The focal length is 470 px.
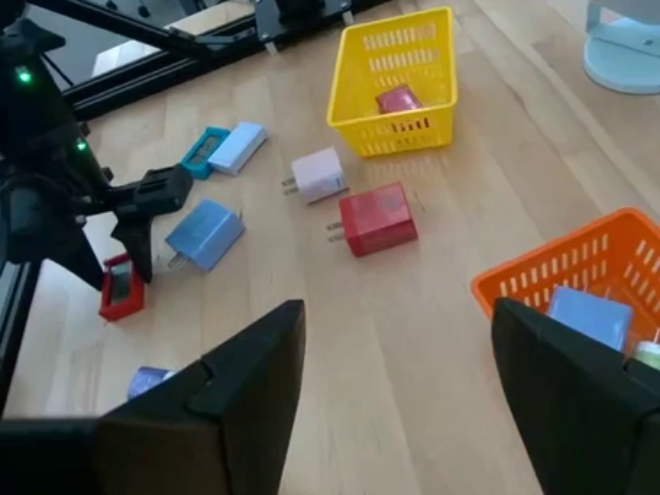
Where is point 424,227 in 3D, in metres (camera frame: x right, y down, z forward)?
(0.078, -0.016, 0.382)

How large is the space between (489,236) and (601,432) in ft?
1.009

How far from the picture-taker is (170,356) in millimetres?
392

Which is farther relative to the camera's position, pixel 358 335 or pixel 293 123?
pixel 293 123

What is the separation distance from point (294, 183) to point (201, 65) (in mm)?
286

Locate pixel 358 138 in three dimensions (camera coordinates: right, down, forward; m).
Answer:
(0.026, -0.098, 0.420)

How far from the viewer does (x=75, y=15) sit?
22.03 inches

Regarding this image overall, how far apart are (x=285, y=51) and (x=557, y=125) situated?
0.363 m

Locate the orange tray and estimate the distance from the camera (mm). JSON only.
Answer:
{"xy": [652, 316], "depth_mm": 282}

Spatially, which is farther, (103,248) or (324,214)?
(103,248)

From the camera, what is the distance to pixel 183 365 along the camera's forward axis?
38.2 cm

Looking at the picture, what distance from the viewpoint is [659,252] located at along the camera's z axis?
259 mm

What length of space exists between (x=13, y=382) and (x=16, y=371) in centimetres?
1.1

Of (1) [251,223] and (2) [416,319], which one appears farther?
(1) [251,223]

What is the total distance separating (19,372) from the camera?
0.437 meters

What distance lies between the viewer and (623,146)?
36.3 cm

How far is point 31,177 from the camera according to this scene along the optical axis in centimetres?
34.2

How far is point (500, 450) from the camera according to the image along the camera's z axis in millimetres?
273
